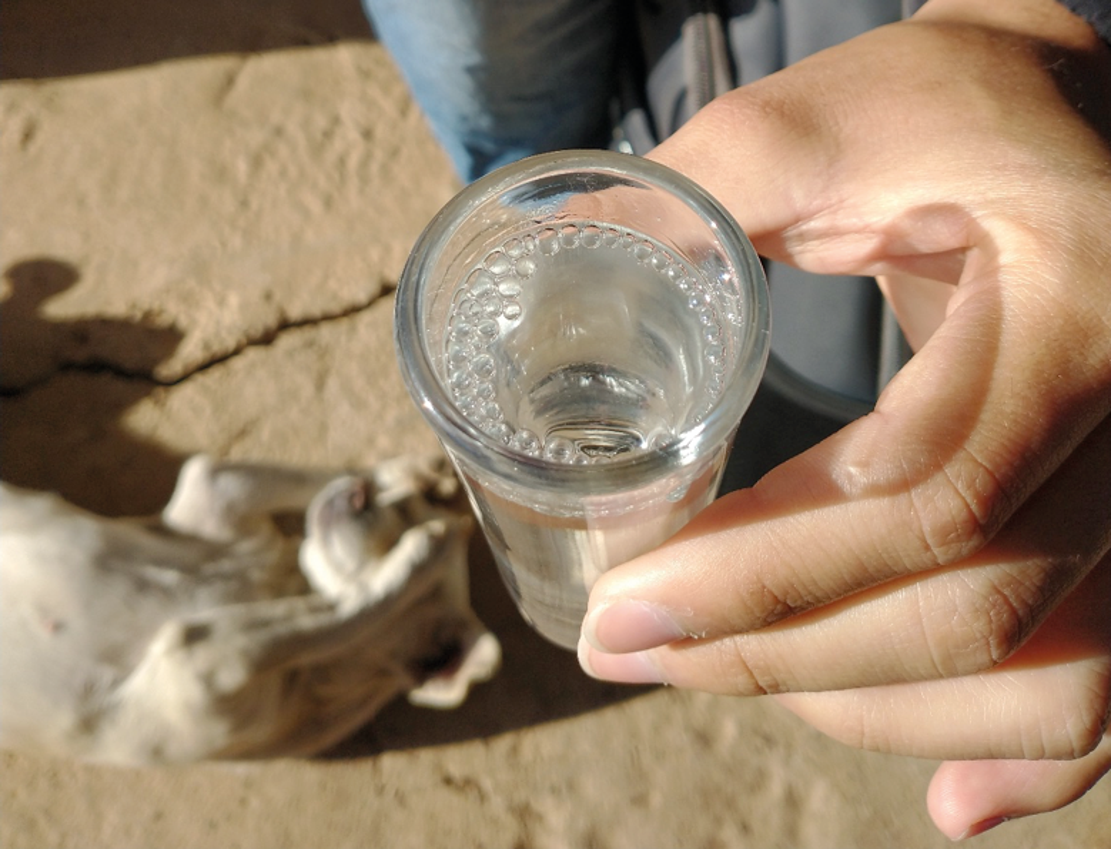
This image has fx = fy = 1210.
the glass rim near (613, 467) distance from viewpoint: 15.4 centimeters
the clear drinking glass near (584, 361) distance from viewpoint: 19.3 centimeters
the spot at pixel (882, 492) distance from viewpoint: 18.1 centimeters
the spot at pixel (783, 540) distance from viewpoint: 18.3 centimeters
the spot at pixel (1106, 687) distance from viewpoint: 21.7 centimeters
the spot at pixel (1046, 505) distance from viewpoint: 19.5 centimeters
